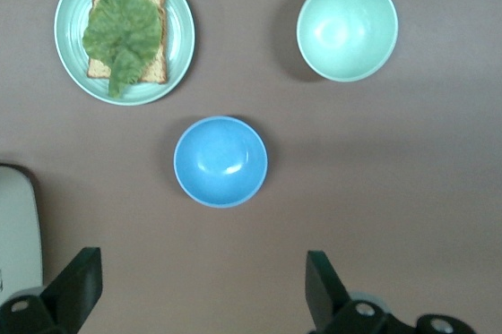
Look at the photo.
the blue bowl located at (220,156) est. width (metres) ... 0.136
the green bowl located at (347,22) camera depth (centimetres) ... 50.3
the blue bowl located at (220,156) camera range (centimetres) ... 53.6
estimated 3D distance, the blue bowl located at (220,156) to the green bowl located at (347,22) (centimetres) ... 27.2
